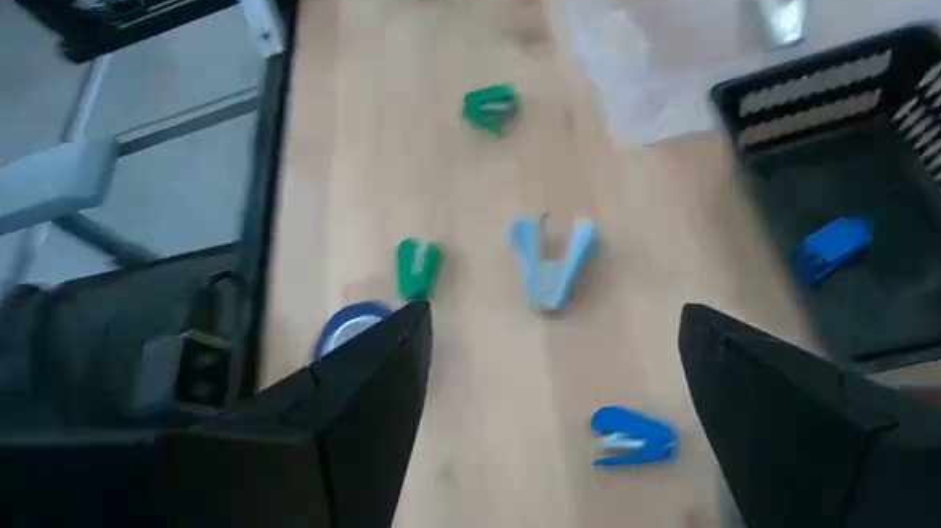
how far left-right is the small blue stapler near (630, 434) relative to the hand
Around 0.045 m to the right.
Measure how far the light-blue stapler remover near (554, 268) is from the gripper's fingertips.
0.183 m in a straight line.
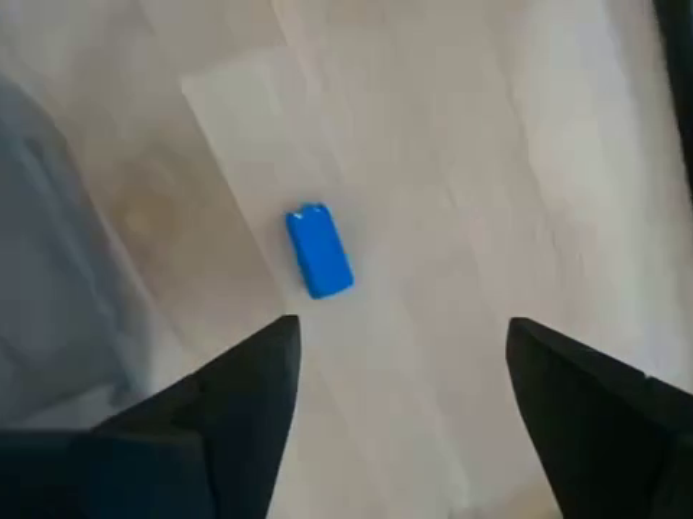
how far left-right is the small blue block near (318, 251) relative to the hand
Around 0.030 m to the left.
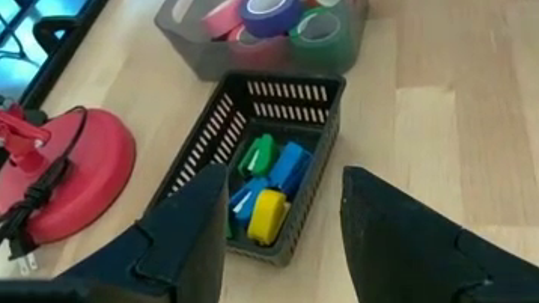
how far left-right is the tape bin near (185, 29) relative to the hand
Around 0.065 m to the left.
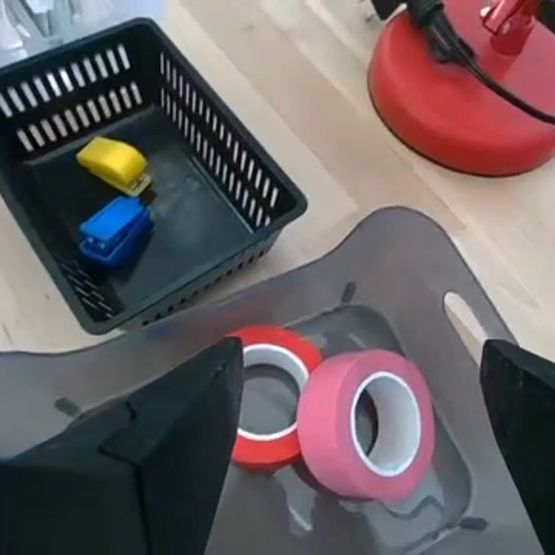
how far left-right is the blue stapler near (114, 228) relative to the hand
Around 0.115 m to the left.
